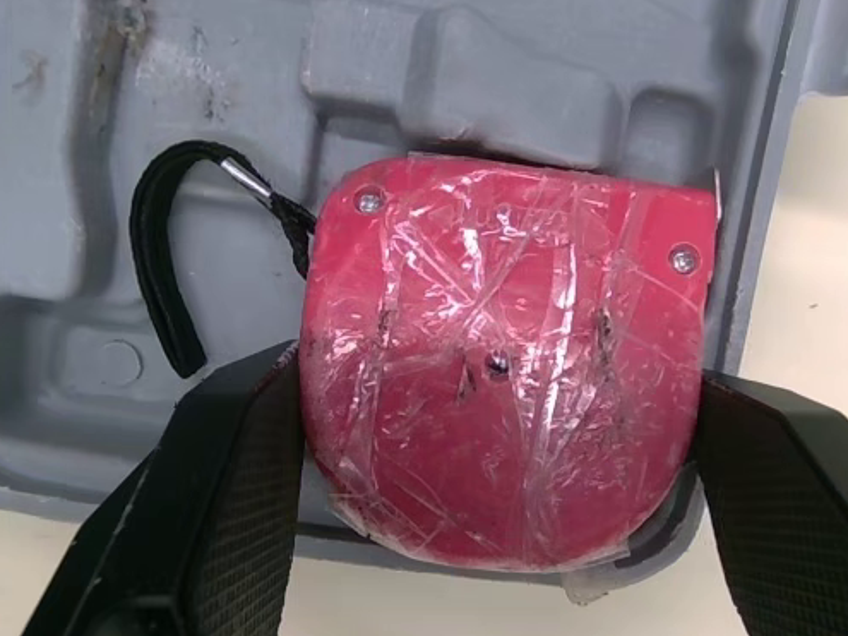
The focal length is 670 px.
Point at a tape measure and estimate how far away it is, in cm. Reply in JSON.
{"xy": [504, 412], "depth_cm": 9.0}
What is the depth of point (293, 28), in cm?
10.6
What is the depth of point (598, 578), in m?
0.10
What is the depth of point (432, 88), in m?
0.10
